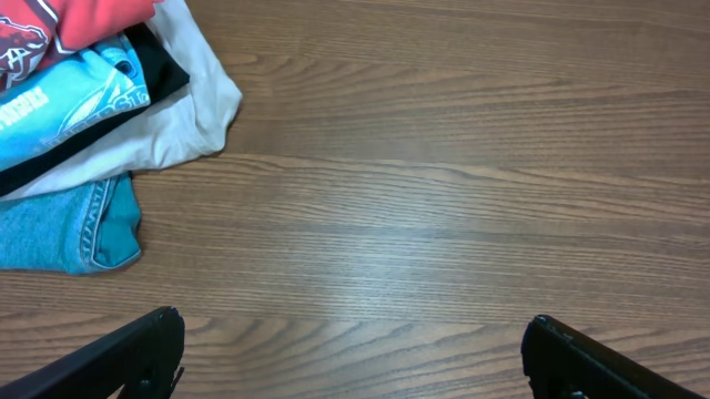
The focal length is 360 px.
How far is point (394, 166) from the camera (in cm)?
38.1
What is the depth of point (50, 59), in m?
0.250
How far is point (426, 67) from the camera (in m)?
0.423
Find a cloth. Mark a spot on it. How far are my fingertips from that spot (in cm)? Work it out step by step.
Where the fingertips would meet: pixel (352, 327), depth ≈ 9.5 cm
Cloth: pixel (68, 232), depth ≈ 30.4 cm
Ahead = object depth − fingertip depth = 30.4 − 9.5 = 20.9 cm
Right of the fingertips ≈ -24.5 cm
Down from the fingertips ≈ -0.7 cm
Total distance = √(ahead² + right² + down²) = √(20.9² + (-24.5)² + (-0.7)²) = 32.2 cm
